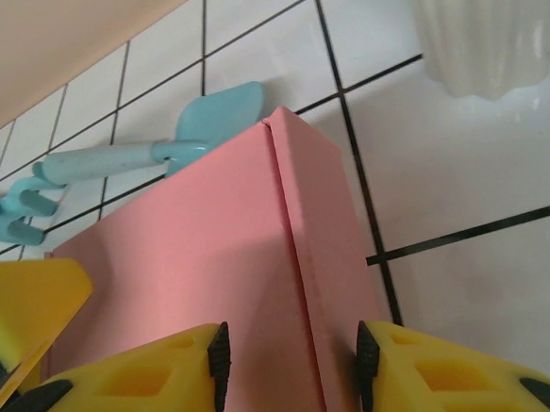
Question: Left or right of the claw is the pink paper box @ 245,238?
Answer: left

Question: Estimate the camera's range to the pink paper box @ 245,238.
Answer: about 10.7 centimetres

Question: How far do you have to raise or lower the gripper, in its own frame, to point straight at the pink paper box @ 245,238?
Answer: 1.6 centimetres up

